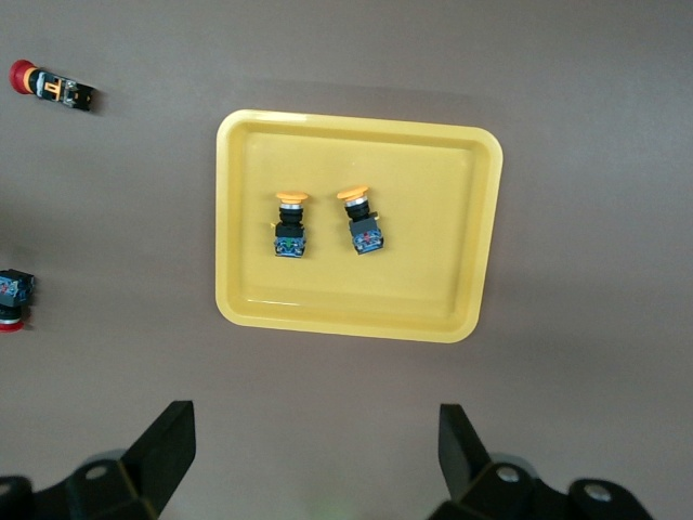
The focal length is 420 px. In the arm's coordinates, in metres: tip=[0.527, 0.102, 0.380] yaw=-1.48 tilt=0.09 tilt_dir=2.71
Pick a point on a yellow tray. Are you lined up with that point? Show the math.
Yellow tray: pixel (357, 125)
Where the gripper would land: (351, 250)
Error right in the image ≈ 0.011 m
Error up in the image ≈ 0.151 m
Image right, in the arm's axes = (cos(yaw), sin(yaw)) = (cos(-1.48), sin(-1.48)) = (0.091, -0.996)
Image up, in the arm's axes = (-sin(yaw), cos(yaw)) = (0.996, 0.091)
Move = error right * image right + error up * image up = 0.011 * (0.091, -0.996) + 0.151 * (0.996, 0.091) = (0.151, 0.003) m
New position = tip + move = (0.527, 0.102) + (0.151, 0.003) = (0.678, 0.105) m
Length of the move = sqrt(0.151^2 + 0.003^2) = 0.151 m
Lined up (within 0.02 m)? 0.151 >= 0.02, so no
